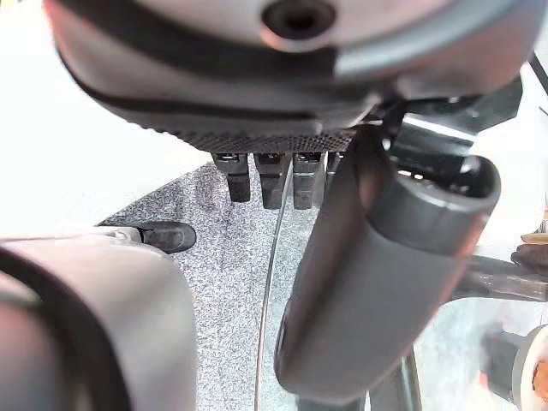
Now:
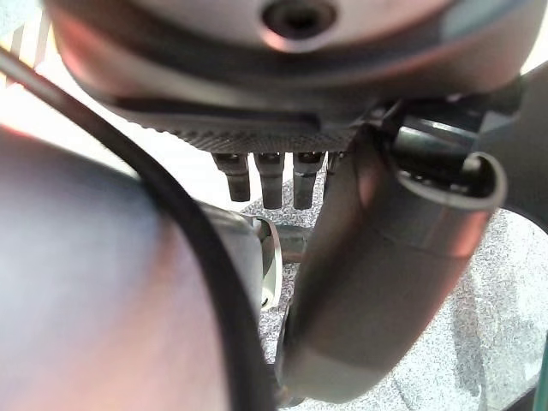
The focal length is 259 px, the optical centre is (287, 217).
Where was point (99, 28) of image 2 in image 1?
on the gripper
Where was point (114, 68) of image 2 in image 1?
on the gripper
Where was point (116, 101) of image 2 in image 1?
on the gripper
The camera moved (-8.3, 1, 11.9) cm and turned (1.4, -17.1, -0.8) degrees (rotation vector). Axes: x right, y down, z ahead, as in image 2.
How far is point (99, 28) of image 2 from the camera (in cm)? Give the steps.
Same point in image 1: it moves with the camera, so can't triangulate
Depth ~ 4.4 cm
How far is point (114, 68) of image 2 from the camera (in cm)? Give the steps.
Same point in image 1: it moves with the camera, so can't triangulate
Depth ~ 5.2 cm
